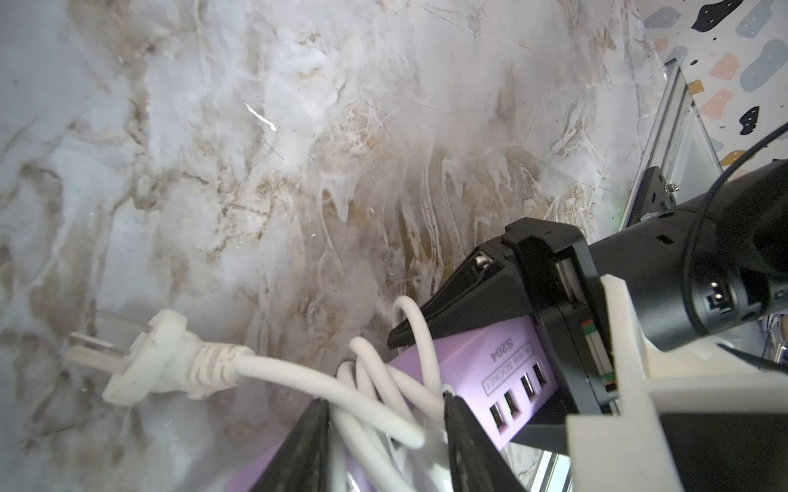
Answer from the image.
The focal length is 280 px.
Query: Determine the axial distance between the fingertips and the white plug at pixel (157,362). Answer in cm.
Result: 1.2
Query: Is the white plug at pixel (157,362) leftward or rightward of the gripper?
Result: left
